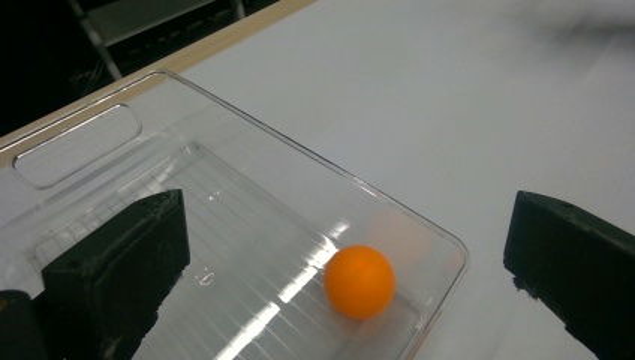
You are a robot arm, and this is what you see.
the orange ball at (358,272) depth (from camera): 18 cm.
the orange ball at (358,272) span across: 4 cm.
